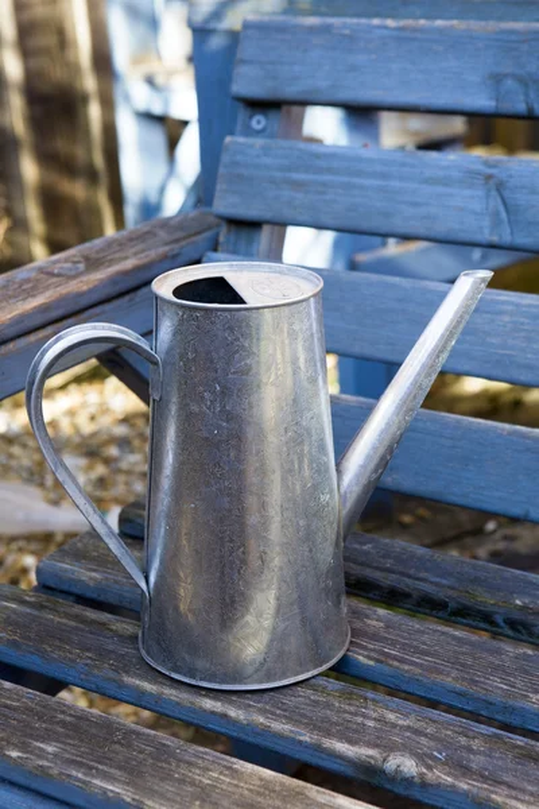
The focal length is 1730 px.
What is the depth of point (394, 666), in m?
1.18
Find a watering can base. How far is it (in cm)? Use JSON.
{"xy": [247, 688], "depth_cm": 114.8}
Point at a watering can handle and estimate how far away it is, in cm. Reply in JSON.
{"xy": [42, 432], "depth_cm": 110.3}
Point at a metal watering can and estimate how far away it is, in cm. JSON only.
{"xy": [249, 469], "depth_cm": 112.1}
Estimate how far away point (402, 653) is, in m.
1.20
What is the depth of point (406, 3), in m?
1.59
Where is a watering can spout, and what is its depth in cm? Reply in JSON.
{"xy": [404, 397], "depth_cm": 120.3}
